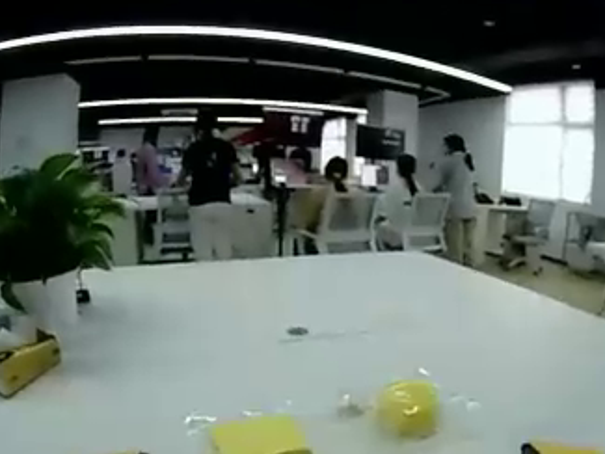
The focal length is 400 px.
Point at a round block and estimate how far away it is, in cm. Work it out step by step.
Pixel: (406, 408)
Edge pixels: (376, 409), (440, 409)
Size in pixels = 440 − 376 = 64 px
Actual size ≈ 7.3 cm
Distance = focal length × actual size / size in pixels = 400 × 7.3 / 64 = 45.6 cm
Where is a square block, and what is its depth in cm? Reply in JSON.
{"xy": [259, 453], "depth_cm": 33.2}
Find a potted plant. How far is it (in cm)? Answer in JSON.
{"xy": [30, 227], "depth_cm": 47.1}
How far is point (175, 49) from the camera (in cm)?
436.4
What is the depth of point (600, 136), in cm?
417.7
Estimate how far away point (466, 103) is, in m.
6.126
